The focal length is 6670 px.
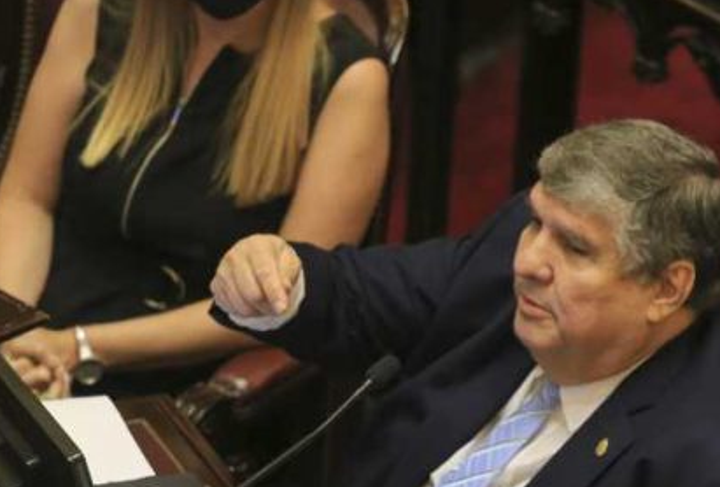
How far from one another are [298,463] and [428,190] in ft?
5.22

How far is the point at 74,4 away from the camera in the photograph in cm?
894

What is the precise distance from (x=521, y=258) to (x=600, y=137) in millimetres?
164

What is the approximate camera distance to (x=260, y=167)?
8.70 metres

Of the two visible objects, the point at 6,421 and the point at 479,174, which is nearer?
the point at 6,421

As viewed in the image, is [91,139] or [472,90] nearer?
[91,139]

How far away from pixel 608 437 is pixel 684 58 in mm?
5528

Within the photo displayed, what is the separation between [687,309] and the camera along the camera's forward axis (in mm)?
7473

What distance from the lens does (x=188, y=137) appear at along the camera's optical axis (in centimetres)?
884

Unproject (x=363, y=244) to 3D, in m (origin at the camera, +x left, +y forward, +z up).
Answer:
(0.00, 8.79, 0.00)

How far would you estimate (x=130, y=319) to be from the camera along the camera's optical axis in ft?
29.0

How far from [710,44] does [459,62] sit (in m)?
1.23

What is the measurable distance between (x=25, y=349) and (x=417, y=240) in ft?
7.60

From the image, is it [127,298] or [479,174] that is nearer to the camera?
[127,298]

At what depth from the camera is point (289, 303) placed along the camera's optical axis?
803cm

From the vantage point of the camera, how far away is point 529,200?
26.0 ft

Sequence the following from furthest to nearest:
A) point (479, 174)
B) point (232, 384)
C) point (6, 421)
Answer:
point (479, 174) → point (232, 384) → point (6, 421)

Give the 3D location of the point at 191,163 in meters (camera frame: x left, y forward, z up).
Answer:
(0.22, 8.84, 0.11)

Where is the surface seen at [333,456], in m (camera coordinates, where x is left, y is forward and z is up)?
(0.04, 9.64, -0.31)

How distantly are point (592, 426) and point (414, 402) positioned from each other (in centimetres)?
54

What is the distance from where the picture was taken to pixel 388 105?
875 cm

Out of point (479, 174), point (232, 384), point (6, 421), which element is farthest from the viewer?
point (479, 174)

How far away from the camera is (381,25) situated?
8.94 m
